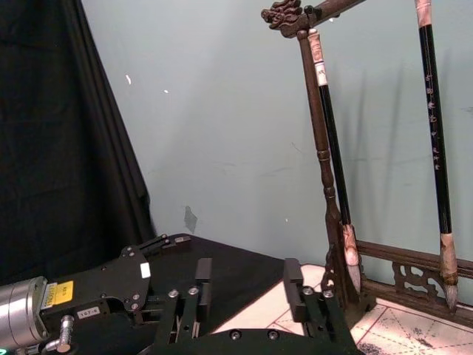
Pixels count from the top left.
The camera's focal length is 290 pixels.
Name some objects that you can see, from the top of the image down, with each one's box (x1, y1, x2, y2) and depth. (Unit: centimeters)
- black curtain: [0, 0, 154, 285]; 80.2 cm
- black calligraphy brush: [415, 0, 458, 311]; 22.5 cm
- brown wooden brush stand: [262, 0, 473, 328]; 27.2 cm
- black calligraphy brush: [308, 29, 361, 294]; 28.8 cm

